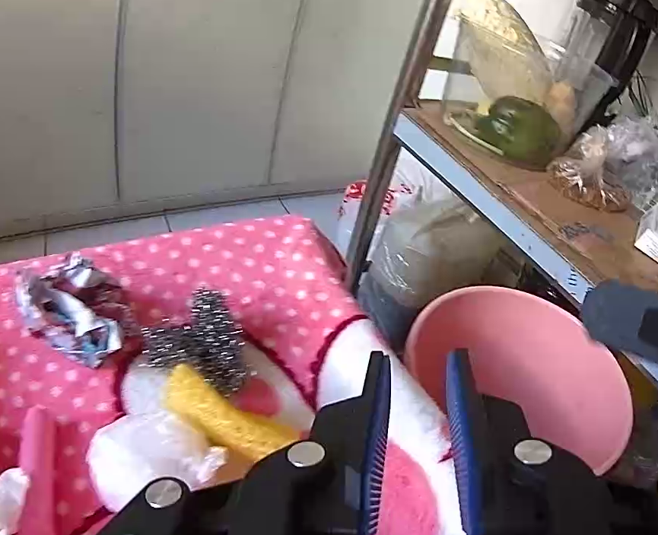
Query: what depth is the pink dotted cloth at column 242, row 263 at
(Unit: centimetres) Round it.
Result: 36 cm
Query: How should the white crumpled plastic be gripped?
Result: Gently, pinching a loose fold.
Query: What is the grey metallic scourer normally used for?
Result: It is normally used for scrubbing dirty pots and pans.
Query: Which is closer to the camera if you compare the steel scourer at column 208, row 339 and the pink bin at column 516, row 377?
Result: the steel scourer
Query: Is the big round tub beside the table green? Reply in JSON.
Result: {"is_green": false, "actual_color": "pink"}
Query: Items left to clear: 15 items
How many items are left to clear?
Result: There are 15 items left to clear.
Query: ok so the surface at column 226, row 23 and the green pepper at column 516, row 127, which one is further away from the camera in this shot
Result: the surface at column 226, row 23
